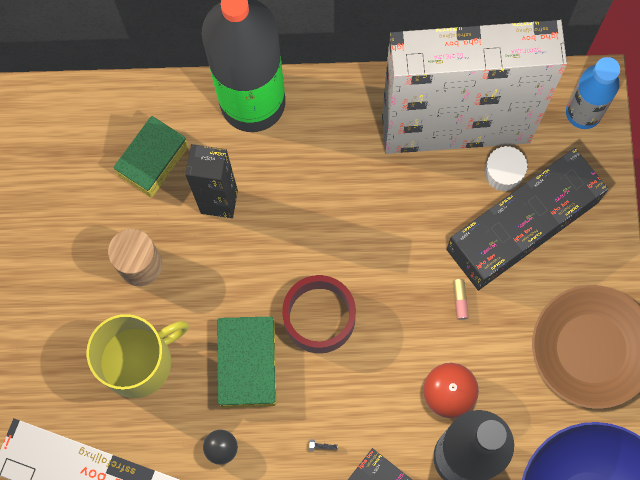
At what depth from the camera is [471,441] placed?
136.7cm

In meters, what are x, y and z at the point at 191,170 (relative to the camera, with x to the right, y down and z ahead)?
(-0.150, -0.081, 1.517)

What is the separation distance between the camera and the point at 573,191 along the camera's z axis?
1.617 meters

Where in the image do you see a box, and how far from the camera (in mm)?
(470, 85), 1475 mm

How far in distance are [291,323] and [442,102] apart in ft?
1.140

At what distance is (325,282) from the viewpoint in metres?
1.619

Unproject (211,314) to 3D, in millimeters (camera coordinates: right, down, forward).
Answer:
(-139, 95, 1656)

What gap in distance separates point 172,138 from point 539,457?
0.612 metres

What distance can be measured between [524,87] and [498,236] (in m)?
0.204

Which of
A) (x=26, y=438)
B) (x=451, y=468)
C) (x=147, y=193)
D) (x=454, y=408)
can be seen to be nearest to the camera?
(x=26, y=438)

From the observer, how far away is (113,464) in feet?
4.342

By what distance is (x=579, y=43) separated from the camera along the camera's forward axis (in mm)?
1991

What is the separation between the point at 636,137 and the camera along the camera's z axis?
2.622 meters

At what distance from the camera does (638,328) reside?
5.346 feet

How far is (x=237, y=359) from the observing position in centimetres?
160.9

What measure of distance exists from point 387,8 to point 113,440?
0.716 metres

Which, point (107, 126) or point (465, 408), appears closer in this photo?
point (465, 408)

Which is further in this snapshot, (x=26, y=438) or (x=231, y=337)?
(x=231, y=337)

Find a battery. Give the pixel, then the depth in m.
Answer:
[460,299], 1.642 m
